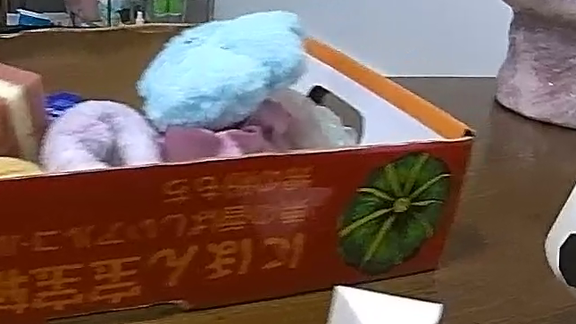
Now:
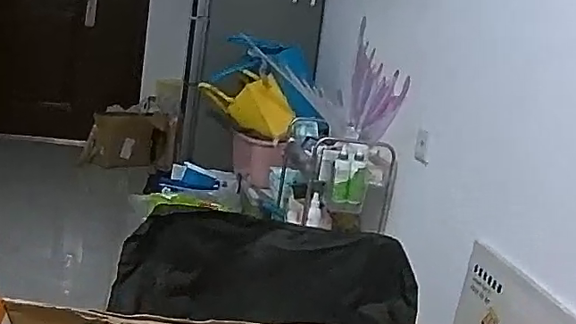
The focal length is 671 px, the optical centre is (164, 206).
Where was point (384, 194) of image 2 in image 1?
[205, 4]
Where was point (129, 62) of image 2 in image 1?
out of view
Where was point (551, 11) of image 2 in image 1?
out of view
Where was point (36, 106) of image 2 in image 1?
out of view
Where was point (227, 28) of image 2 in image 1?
out of view
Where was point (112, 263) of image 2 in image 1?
out of view
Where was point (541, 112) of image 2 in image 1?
out of view
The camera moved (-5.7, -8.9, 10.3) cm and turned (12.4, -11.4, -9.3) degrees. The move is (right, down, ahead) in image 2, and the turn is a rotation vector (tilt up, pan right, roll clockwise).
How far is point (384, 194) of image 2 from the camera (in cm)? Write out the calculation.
Same point in image 1: (205, 4)
Lens distortion: too large to triangulate
Depth by eye ≈ 190.3 cm
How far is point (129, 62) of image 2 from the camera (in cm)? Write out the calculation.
Same point in image 1: out of view, so can't triangulate
Depth by eye ≈ 460.0 cm
